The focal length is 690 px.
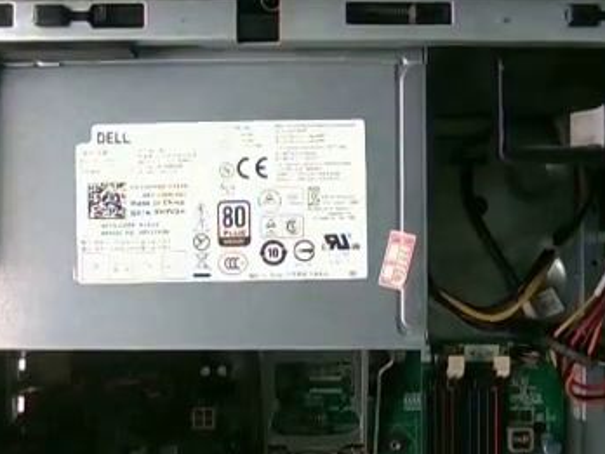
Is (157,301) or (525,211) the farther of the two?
(525,211)

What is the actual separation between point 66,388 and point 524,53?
0.738 feet

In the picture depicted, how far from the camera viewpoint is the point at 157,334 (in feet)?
0.60

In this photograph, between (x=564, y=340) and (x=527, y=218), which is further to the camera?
(x=527, y=218)

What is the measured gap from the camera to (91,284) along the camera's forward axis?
7.18 inches

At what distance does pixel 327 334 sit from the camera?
0.597 ft

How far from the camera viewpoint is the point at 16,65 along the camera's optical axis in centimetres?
18.7

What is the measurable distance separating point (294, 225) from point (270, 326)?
28 millimetres

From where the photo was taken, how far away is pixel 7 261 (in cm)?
18.2

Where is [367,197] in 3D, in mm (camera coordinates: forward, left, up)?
(185, -17, 8)

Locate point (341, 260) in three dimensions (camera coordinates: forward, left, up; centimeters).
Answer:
(18.4, -1.0, -0.9)

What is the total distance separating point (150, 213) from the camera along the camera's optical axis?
0.604 feet

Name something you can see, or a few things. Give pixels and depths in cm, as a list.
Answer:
- grey power supply (200, 202): 18.5 cm

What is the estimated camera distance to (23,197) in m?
0.18

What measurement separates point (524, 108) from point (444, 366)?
157 mm

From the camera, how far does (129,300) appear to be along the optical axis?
18.2 centimetres

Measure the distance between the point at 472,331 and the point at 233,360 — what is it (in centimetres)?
11.4

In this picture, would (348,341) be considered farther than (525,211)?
No
